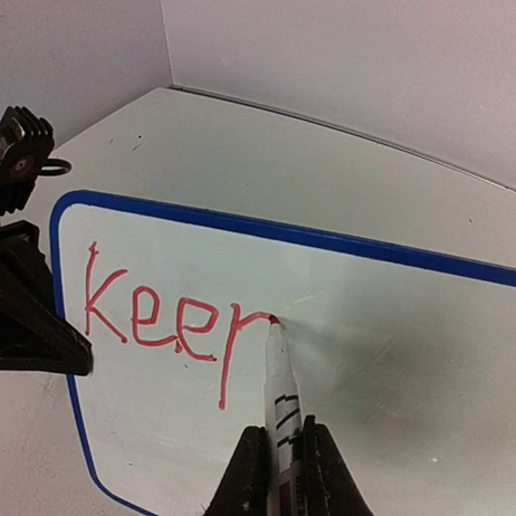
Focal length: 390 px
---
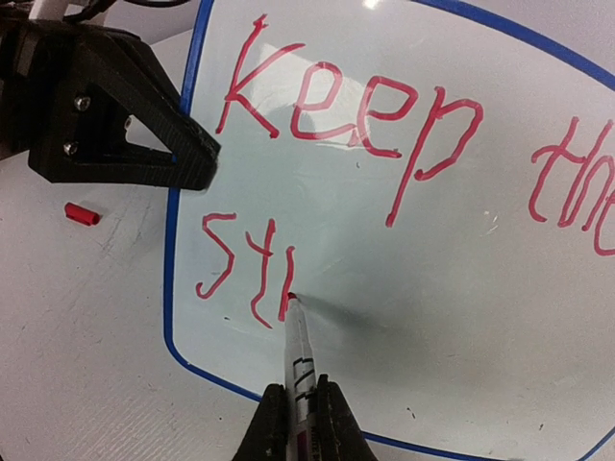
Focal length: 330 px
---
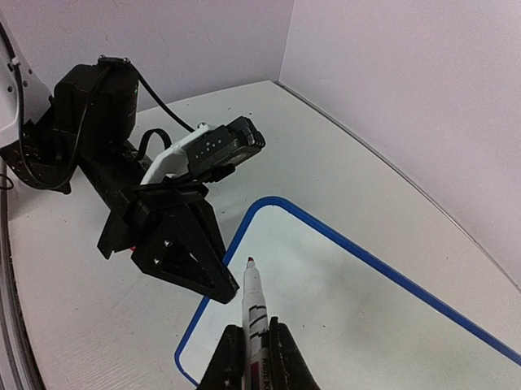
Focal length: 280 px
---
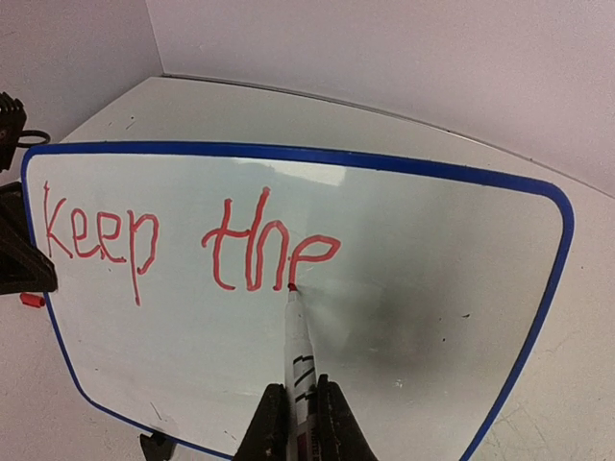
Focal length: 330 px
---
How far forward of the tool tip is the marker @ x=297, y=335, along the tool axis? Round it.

1 in.

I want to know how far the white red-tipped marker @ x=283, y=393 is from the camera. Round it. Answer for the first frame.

4 in.

